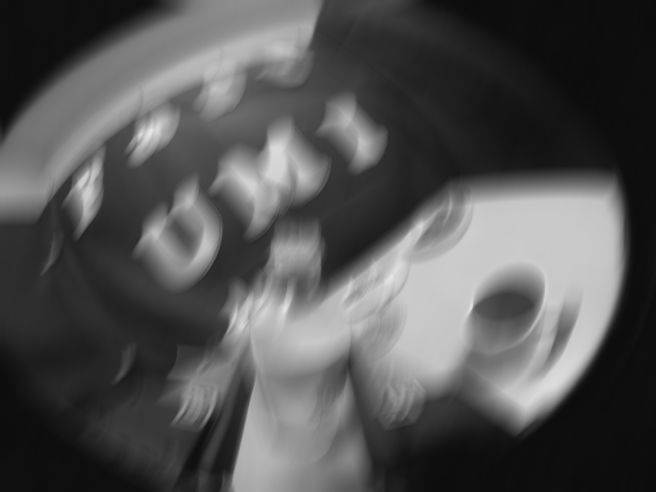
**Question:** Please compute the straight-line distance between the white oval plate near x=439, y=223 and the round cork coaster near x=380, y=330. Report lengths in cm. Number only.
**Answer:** 41.9

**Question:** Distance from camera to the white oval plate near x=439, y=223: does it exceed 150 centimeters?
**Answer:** no

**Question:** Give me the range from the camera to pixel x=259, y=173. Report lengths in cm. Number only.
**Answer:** 73.1

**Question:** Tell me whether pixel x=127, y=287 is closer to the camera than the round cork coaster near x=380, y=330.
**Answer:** no

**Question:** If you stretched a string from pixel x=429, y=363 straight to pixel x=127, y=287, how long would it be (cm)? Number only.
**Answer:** 98.4

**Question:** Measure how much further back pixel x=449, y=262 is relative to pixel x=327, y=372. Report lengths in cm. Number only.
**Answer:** 33.8

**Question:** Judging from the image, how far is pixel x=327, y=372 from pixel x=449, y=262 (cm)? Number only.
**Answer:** 43.3

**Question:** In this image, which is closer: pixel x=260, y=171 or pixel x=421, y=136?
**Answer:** pixel x=260, y=171

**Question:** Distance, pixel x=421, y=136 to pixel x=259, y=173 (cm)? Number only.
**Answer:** 81.8

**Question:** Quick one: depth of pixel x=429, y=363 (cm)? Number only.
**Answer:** 24.6

